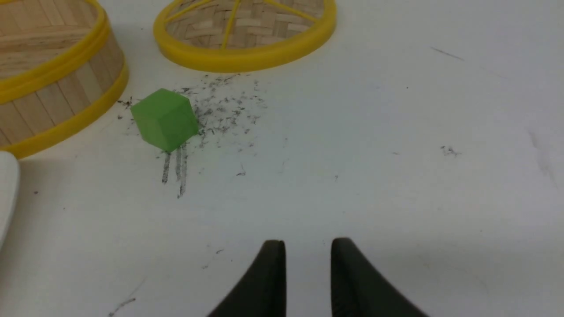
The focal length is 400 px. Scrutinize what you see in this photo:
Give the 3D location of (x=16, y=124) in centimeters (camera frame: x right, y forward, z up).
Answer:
(-20.0, 30.2, 3.0)

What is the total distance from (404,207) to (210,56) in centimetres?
22.8

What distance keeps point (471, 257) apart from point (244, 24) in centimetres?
29.3

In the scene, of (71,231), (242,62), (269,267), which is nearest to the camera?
(269,267)

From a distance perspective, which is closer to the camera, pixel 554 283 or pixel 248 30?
pixel 554 283

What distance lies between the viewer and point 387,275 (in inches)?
8.47

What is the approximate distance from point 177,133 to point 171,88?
86 millimetres

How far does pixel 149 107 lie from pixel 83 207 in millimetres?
83

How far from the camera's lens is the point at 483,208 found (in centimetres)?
24.0

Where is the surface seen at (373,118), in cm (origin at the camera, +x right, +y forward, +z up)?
(7.1, 31.0, 3.6)

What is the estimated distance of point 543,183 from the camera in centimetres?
24.9

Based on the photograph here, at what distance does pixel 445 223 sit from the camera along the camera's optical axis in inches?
9.27

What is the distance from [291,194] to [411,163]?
85 mm

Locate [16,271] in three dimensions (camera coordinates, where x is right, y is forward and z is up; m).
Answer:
(-0.159, 0.240, -0.065)

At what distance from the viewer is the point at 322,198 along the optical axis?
257 mm

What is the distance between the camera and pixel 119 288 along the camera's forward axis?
0.225 metres

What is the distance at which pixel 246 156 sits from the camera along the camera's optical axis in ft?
0.961

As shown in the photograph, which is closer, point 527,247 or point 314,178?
point 527,247

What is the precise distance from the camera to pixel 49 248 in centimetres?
25.0

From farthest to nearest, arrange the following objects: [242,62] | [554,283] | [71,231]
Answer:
[242,62]
[71,231]
[554,283]

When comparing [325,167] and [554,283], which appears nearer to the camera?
[554,283]

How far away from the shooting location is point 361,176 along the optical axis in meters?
0.268

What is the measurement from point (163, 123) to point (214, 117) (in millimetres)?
53
